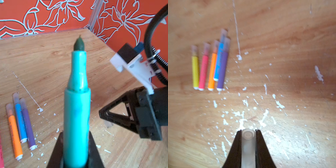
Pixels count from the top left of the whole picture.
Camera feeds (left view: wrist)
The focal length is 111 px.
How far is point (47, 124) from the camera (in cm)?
32.0
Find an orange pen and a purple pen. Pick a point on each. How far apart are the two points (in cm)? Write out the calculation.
Orange pen: pixel (14, 136), depth ≈ 26.9 cm
Purple pen: pixel (29, 128), depth ≈ 28.9 cm
Gap in the image plane ≈ 2.8 cm
Depth gap = 28.9 − 26.9 = 2.0 cm
Straight-line distance = √(gap in the image plane² + depth gap²) = √(2.8² + 2.0²) = 3.4 cm
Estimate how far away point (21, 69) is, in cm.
41.7
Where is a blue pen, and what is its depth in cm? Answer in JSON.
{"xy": [20, 121], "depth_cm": 29.2}
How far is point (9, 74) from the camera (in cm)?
39.0
